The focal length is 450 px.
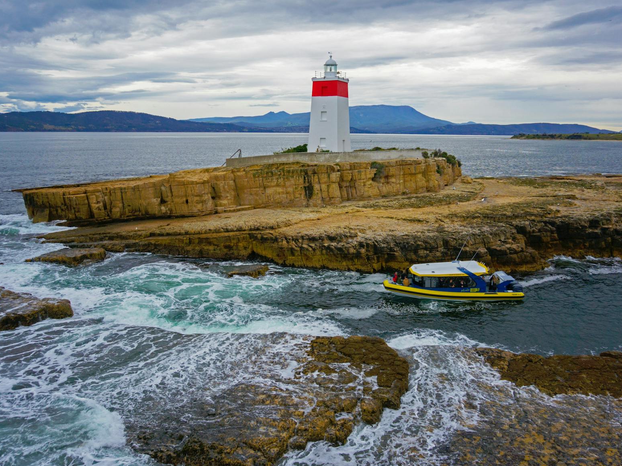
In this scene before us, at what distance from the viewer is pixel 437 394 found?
13657 millimetres

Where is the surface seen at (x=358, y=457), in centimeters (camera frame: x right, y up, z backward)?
(118, -562, -1121)

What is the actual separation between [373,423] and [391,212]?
19634 millimetres

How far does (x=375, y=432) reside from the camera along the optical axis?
1204cm

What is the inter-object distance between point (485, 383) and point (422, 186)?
24.1 m

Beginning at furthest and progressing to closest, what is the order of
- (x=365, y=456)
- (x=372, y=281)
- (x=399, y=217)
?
(x=399, y=217) → (x=372, y=281) → (x=365, y=456)

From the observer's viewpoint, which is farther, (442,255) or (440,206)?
(440,206)

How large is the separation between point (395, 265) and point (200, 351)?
1281 cm

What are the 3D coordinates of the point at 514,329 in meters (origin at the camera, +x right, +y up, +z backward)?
(8.50, -4.04, -18.68)

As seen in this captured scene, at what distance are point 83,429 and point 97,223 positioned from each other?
22.1 meters

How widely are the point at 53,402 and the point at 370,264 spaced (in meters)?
16.6

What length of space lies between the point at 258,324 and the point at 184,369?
4.19 metres

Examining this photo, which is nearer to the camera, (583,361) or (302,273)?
(583,361)

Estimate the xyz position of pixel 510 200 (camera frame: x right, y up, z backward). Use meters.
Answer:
(14.97, 2.44, -33.57)

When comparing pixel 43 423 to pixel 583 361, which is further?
pixel 583 361

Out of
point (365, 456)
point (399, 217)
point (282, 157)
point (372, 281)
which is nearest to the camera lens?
point (365, 456)

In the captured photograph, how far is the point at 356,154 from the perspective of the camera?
34669 mm

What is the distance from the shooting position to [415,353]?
16292mm

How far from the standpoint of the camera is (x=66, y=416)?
502 inches

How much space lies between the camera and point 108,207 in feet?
103

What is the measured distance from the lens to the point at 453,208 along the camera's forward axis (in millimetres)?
31347

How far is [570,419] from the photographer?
12322 millimetres

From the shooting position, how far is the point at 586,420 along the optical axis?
12.3 metres
